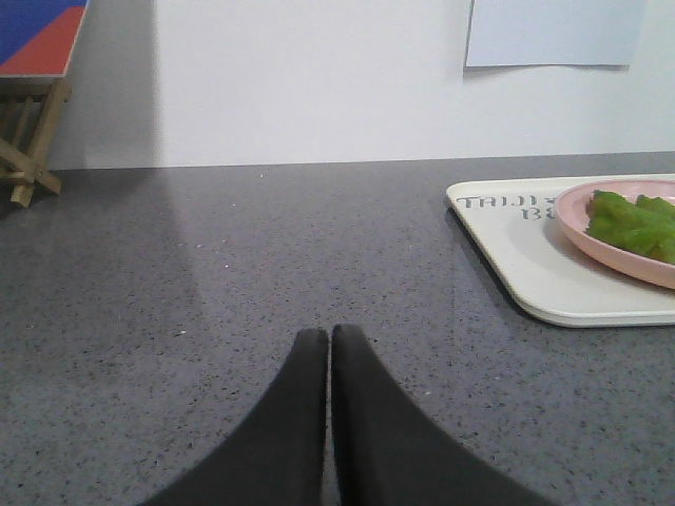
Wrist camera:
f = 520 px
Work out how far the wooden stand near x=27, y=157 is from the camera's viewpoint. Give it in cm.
56.0 cm

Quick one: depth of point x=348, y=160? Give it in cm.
71.8 cm

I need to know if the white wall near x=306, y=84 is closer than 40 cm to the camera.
no

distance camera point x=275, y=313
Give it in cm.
35.0 cm

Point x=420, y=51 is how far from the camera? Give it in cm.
66.1 cm

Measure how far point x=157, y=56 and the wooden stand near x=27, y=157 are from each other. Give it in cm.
20.7 cm

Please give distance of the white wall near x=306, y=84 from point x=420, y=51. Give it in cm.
15.0 cm

